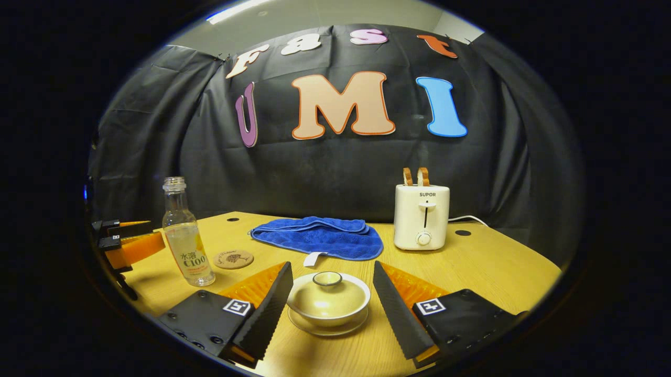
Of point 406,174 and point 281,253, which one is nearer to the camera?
point 281,253

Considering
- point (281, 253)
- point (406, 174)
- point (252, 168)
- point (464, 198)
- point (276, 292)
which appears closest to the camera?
point (276, 292)

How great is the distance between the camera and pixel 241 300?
0.072 m

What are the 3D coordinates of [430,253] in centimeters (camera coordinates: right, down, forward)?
(24.3, 17.7, 36.3)

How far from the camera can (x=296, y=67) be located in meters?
0.589

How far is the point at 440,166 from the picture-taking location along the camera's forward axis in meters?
0.553

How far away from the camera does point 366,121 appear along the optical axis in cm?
59.0

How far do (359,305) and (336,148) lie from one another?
1.973 ft

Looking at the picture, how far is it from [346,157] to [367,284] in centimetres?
50.7

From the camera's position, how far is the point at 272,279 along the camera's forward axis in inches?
4.28

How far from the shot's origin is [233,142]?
67.7 cm

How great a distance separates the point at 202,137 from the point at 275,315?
3.281ft

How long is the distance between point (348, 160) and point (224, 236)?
1.796ft

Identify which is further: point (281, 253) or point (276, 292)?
point (281, 253)

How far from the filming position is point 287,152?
0.658 m

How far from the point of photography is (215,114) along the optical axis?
673 millimetres

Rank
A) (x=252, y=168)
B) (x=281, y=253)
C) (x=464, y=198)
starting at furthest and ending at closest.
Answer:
(x=252, y=168), (x=464, y=198), (x=281, y=253)

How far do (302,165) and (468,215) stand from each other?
732 mm

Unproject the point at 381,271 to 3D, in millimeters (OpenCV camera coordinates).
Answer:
(39, 76, 126)

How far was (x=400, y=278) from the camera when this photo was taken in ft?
0.356

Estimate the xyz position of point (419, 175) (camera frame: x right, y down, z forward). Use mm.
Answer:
(275, -65, 504)

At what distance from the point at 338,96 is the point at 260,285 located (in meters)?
0.719
